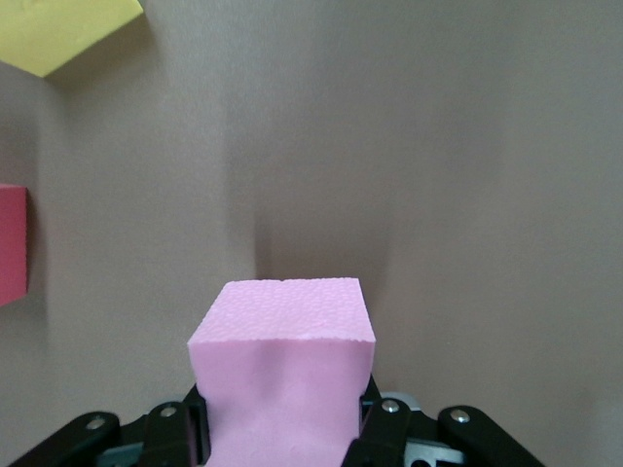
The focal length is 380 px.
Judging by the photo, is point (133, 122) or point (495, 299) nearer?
point (133, 122)

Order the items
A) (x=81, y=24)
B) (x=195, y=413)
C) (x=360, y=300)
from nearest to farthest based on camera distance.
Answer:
(x=195, y=413), (x=360, y=300), (x=81, y=24)

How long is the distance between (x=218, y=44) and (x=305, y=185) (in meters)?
0.083

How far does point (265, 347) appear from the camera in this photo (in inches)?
4.71

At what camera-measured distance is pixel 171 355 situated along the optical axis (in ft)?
0.701

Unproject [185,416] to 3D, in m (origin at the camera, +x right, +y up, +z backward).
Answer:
(-0.038, -0.054, -0.111)

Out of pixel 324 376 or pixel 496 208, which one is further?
pixel 496 208

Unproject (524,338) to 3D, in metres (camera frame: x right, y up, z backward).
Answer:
(0.125, -0.061, -0.222)

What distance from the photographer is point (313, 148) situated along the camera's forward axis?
0.199 m

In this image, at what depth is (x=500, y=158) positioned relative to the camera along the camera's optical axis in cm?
20.4

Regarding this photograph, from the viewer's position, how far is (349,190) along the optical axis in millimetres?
204

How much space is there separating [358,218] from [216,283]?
0.283ft

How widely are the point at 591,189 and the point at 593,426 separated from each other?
0.490ft

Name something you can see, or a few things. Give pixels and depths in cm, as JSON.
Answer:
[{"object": "pink cube", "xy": [282, 376], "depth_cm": 12.2}]

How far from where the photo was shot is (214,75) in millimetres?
191

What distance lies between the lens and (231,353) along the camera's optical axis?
0.120 meters

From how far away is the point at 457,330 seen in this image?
22.0cm

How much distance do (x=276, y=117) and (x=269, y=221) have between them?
5.5cm
